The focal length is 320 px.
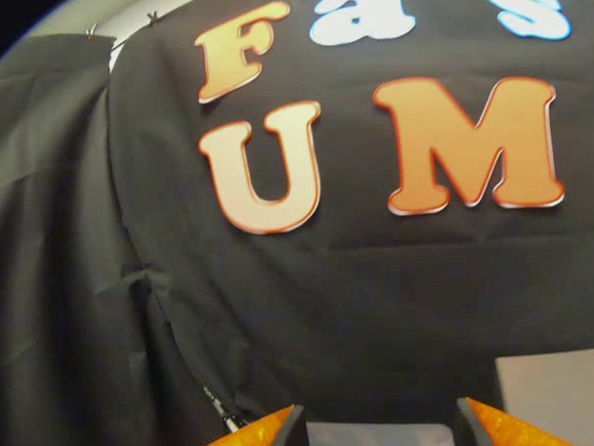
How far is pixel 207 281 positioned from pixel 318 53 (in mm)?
688

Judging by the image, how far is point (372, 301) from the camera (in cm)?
65.7

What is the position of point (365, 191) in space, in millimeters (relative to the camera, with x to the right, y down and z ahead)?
(131, -73, 606)

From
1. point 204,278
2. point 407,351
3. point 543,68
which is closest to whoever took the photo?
point 543,68

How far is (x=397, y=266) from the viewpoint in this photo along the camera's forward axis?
2.029 feet

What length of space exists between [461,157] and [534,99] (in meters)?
0.214

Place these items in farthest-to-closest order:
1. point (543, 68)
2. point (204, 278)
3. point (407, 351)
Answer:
point (204, 278)
point (407, 351)
point (543, 68)

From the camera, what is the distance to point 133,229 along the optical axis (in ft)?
2.509

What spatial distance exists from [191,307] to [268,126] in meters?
0.565

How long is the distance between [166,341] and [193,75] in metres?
0.801

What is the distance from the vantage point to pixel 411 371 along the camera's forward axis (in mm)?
654

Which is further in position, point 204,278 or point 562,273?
point 204,278

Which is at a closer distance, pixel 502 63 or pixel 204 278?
pixel 502 63

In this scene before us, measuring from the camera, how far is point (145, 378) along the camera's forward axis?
669 millimetres

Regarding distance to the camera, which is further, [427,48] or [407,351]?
[407,351]

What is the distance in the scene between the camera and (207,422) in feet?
2.572

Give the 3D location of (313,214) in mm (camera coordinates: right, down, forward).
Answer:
(33, -20, 663)

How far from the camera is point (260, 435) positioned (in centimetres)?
10.2

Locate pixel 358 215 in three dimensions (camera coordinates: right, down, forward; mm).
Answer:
(121, -18, 626)

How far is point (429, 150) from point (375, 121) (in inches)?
4.70

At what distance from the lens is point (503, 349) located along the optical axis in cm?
55.1

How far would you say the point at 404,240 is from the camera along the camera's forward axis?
0.600m

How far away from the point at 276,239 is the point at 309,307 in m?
0.201
